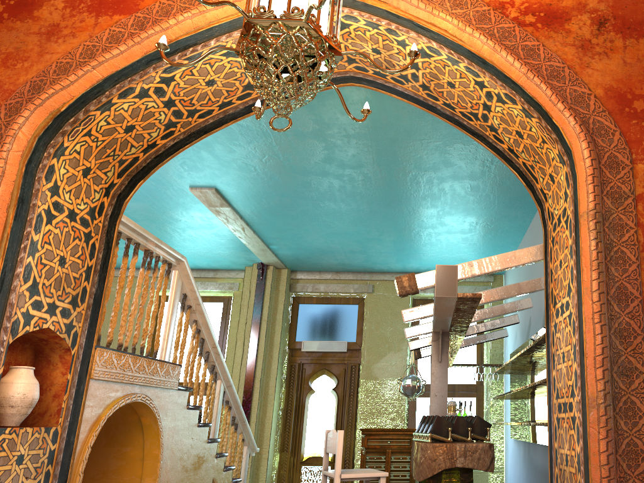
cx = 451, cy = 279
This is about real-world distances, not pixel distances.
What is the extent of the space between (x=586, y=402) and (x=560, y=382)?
638 millimetres

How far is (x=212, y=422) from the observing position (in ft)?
22.6

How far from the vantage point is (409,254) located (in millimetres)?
10052

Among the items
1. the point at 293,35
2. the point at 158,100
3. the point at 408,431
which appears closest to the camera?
the point at 293,35

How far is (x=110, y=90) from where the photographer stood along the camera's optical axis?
3.72m

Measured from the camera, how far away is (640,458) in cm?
305

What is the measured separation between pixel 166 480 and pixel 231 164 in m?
3.63

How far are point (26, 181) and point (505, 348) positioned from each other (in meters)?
8.51

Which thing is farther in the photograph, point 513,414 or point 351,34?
point 513,414

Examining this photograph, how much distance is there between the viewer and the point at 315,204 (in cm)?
777

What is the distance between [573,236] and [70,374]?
3747mm

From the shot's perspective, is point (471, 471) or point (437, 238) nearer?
point (471, 471)

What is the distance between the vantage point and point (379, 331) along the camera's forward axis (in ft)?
36.2

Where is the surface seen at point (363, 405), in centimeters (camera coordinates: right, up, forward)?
(-169, -250, 1061)

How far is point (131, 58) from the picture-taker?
359 centimetres

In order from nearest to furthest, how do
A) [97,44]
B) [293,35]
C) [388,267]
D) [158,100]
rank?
[293,35] → [97,44] → [158,100] → [388,267]

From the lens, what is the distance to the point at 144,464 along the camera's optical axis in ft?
17.2

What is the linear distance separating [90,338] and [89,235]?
79 centimetres

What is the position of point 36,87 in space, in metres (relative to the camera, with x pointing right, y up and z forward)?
(-2.73, 1.25, 3.49)

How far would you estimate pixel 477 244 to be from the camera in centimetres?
947

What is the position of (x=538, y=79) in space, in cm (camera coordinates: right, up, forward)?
(56, 134, 358)

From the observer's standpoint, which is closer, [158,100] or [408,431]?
[158,100]

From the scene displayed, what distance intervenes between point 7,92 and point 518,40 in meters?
3.39
